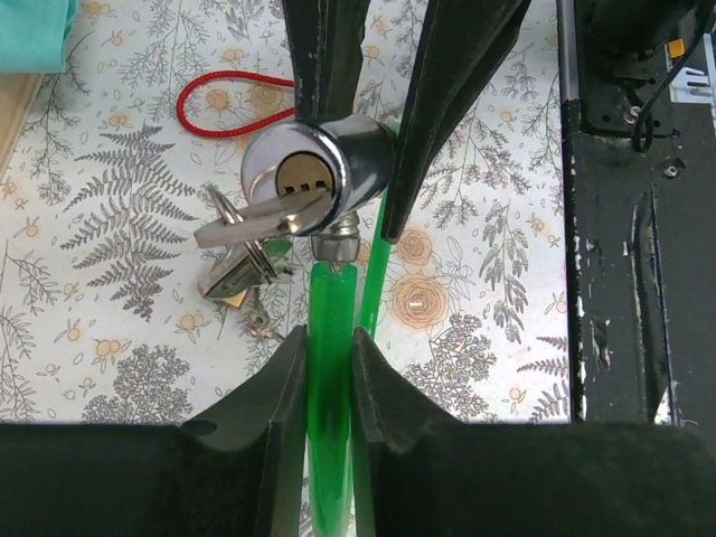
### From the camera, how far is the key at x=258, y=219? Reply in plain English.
About 3.4 in.

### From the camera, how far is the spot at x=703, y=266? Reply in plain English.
About 14.3 in.

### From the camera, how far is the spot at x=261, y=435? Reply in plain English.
About 2.6 in.

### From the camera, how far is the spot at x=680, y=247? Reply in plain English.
About 14.4 in.

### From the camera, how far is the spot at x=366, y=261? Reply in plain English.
About 13.9 in.

